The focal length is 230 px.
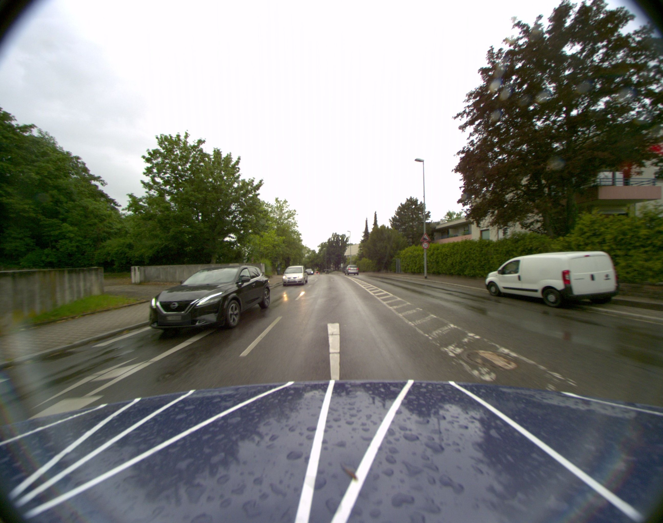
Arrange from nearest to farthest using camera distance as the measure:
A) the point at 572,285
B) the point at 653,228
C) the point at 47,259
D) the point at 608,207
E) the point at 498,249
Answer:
the point at 572,285 < the point at 653,228 < the point at 498,249 < the point at 608,207 < the point at 47,259

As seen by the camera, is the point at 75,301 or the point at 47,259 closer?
the point at 75,301

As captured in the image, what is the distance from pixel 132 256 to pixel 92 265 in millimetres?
4740

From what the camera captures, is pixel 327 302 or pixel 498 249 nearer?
pixel 327 302

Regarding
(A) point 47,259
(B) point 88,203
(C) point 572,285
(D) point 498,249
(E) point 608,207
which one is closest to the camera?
(C) point 572,285

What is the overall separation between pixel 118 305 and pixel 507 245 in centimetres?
1869

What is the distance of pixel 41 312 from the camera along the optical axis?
6.62 m

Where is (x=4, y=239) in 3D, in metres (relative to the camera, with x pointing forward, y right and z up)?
(20.58, -28.99, 2.21)

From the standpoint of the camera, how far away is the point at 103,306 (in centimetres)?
814

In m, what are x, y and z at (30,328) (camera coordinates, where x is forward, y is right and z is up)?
(6.01, -7.80, -1.66)

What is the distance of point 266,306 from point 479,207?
15989 mm

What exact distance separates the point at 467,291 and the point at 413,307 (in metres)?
6.24

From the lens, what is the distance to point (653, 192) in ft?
47.6

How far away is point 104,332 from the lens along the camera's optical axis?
242 inches

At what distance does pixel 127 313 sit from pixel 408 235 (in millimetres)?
38823

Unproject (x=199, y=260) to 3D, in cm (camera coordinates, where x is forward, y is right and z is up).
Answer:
(2481, -1419, 43)

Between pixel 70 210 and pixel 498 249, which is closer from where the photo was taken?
pixel 498 249

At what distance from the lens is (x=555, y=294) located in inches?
285

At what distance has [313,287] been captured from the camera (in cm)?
1591

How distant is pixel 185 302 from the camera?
506 cm

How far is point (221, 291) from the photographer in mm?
5806

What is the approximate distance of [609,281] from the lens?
6910 millimetres

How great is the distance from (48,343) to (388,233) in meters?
33.8
